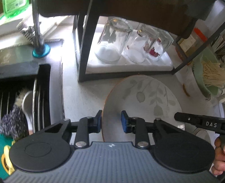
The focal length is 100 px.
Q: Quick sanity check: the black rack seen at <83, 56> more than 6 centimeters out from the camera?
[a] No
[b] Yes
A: b
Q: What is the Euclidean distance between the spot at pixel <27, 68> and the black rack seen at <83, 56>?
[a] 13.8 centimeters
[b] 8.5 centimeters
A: a
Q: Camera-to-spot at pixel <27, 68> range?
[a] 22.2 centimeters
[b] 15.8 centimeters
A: b
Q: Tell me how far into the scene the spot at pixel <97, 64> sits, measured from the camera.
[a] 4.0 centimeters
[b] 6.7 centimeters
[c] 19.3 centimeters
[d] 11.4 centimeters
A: c
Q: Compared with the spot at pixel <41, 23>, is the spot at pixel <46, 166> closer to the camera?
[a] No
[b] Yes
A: b
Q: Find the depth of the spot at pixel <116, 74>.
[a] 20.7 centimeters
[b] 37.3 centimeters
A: a
